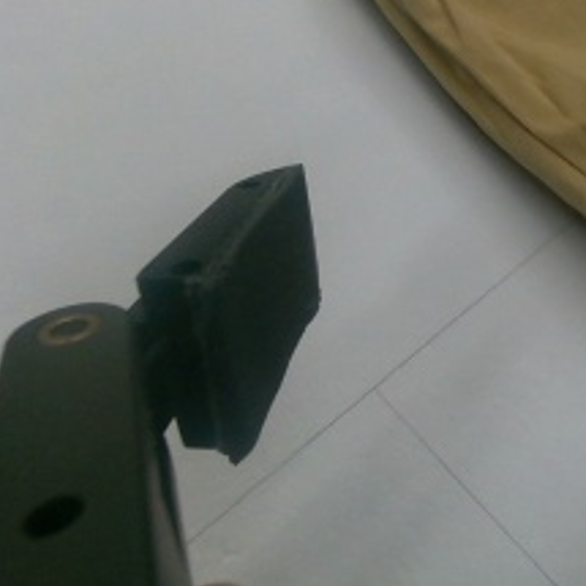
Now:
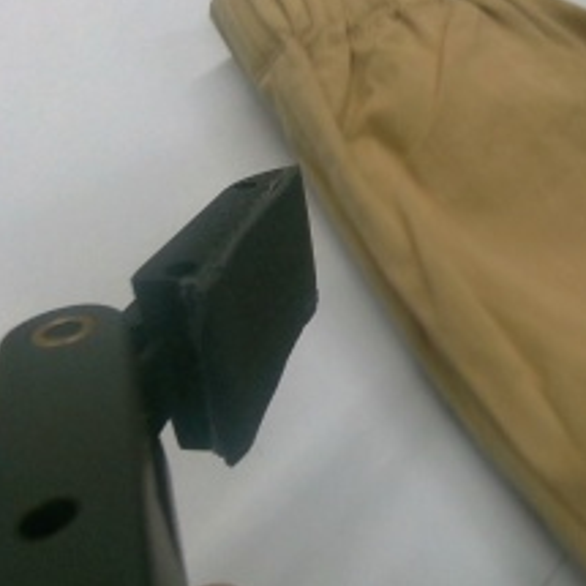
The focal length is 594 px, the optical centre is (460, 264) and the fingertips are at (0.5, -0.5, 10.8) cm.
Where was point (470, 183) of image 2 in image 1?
out of view
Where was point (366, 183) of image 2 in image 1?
out of view
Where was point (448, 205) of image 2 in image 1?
[469, 1]
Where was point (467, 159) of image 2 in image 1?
out of view
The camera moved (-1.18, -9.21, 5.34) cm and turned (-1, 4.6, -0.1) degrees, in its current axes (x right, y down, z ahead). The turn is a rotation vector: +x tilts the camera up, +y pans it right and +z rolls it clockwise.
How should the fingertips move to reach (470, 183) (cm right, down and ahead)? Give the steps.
In image 1: out of view, so can't triangulate
Depth by eye: about 18.6 cm
Right of the camera = (x - centre x) * depth / focal length = (470 - 460) * 18.6 / 594 = 0.3 cm
Down from the camera = (y - centre y) * depth / focal length = (183 - 264) * 18.6 / 594 = -2.5 cm
From the fingertips = (right, down, depth) - fingertips = (0.3, -2.5, 18.6) - (0.5, -0.5, 10.8) = (-0.2, -2.0, 7.8) cm
Between the fingers? no
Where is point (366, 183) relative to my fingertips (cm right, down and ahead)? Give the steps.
In image 1: out of view, so can't triangulate
Depth by eye: about 17.1 cm
Right of the camera = (x - centre x) * depth / focal length = (366 - 460) * 17.1 / 594 = -2.7 cm
Down from the camera = (y - centre y) * depth / focal length = (183 - 264) * 17.1 / 594 = -2.3 cm
From the fingertips = (right, down, depth) - fingertips = (-2.7, -2.3, 17.1) - (0.5, -0.5, 10.8) = (-3.2, -1.8, 6.3) cm
Between the fingers? no
